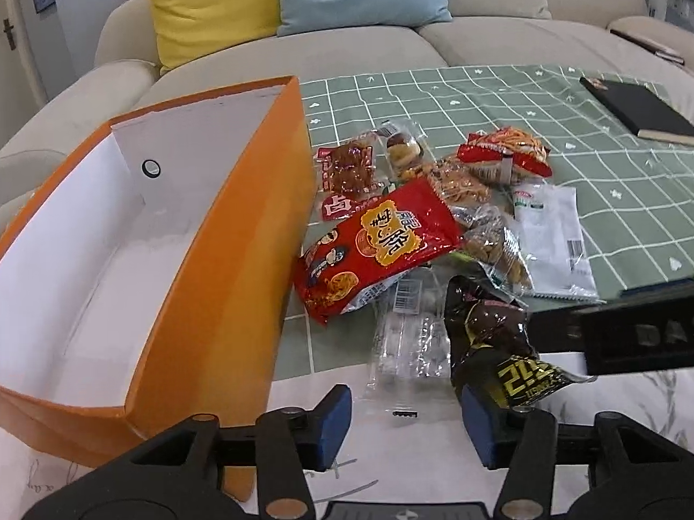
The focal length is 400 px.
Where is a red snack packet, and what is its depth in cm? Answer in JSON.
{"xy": [405, 228], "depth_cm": 25.3}
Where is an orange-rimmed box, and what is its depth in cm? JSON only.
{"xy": [131, 296], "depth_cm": 28.9}
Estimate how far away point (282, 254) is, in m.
0.27
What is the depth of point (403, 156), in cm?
37.5
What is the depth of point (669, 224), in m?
0.33
